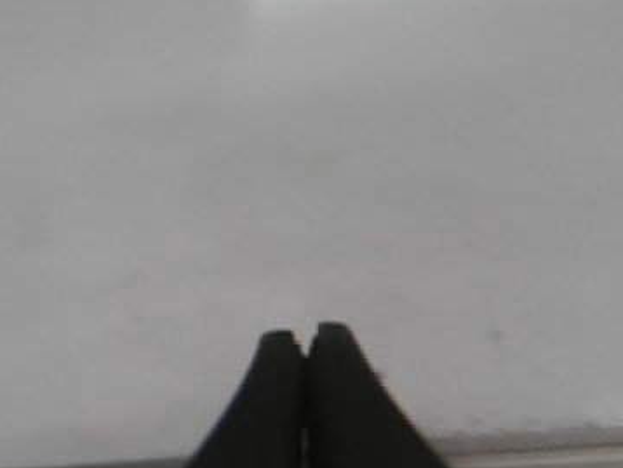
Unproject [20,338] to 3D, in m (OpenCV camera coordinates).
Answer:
(-0.062, 0.022, 0.184)

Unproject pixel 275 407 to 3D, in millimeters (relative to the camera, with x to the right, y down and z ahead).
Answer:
(-4, 18, 93)

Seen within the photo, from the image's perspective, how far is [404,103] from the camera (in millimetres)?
170

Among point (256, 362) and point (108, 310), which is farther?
point (108, 310)

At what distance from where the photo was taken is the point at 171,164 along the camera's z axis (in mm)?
180

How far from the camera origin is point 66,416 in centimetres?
18.2

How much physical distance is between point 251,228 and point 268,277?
0.035 feet

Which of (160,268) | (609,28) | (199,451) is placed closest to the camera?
(199,451)

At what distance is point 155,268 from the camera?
0.18 metres

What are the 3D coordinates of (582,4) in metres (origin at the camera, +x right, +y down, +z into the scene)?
(0.052, -0.044, 0.162)

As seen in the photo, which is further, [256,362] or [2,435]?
[2,435]

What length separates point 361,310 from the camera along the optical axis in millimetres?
173

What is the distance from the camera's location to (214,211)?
179mm

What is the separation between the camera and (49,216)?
0.605 ft

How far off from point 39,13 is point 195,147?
0.05 m

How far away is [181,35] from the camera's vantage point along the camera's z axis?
180 mm

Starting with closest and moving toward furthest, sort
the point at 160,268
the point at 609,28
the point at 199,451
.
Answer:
the point at 199,451 < the point at 609,28 < the point at 160,268

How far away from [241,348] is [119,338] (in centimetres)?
2.6

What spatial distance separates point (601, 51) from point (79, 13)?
0.11 metres

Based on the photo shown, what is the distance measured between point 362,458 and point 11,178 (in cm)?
12.9

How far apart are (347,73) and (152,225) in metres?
0.05

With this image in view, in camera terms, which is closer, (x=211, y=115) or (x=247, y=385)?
(x=247, y=385)

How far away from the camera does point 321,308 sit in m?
0.17
